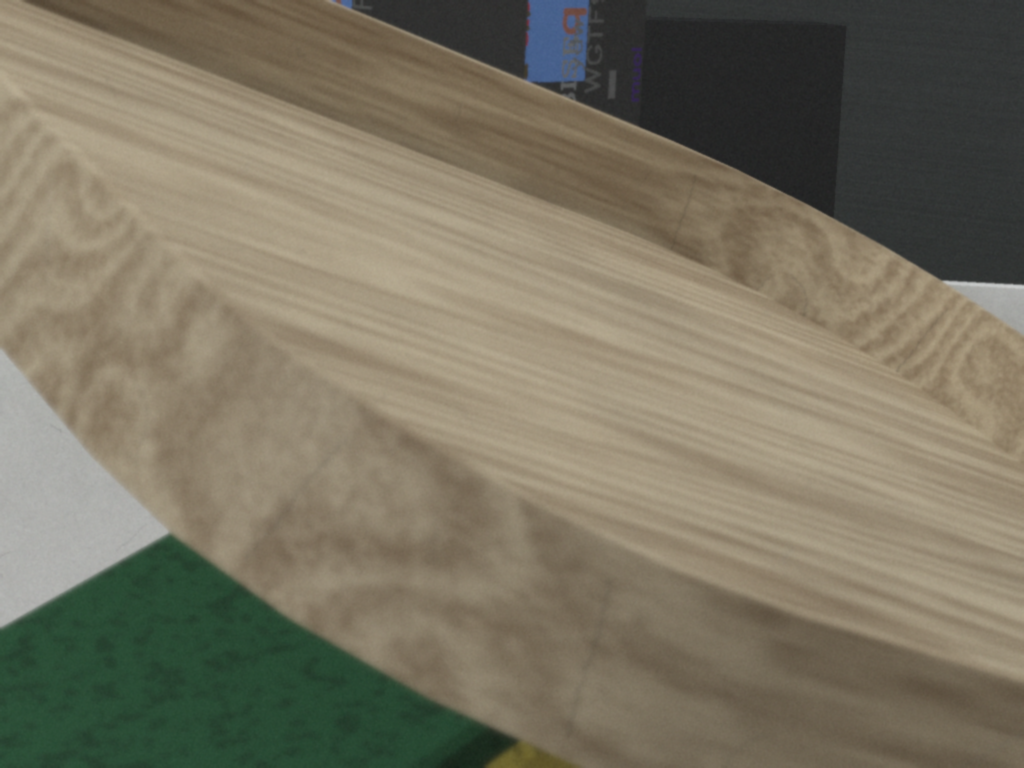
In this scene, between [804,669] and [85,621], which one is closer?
[804,669]

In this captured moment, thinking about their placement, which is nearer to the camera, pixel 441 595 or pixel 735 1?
pixel 441 595

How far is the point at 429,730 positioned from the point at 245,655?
30mm

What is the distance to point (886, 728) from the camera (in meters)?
0.31

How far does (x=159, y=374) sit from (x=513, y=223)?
216 millimetres

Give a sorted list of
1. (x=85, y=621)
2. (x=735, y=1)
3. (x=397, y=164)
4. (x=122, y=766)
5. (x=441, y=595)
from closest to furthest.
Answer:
1. (x=441, y=595)
2. (x=122, y=766)
3. (x=85, y=621)
4. (x=397, y=164)
5. (x=735, y=1)

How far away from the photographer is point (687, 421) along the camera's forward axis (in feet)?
1.46

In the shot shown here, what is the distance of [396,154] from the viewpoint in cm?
52.4

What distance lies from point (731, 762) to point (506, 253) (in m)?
0.20

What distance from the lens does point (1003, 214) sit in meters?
3.56

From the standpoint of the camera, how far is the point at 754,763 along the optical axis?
305 mm

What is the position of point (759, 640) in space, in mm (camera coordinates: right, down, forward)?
(23, 23, 298)

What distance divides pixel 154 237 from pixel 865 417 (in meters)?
0.22

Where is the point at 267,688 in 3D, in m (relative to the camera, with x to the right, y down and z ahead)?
(-0.026, 0.033, 0.355)

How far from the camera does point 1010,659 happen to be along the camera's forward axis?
1.333 ft

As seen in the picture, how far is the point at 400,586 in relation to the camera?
11.52 inches

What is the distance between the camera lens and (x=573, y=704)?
0.967 feet

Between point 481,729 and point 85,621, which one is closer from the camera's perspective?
point 481,729

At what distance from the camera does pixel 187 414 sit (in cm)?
30.2

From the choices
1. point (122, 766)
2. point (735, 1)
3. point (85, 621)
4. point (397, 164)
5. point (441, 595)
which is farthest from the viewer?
point (735, 1)

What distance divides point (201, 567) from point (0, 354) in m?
0.26

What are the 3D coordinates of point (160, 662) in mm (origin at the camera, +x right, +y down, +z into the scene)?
(-39, 31, 363)
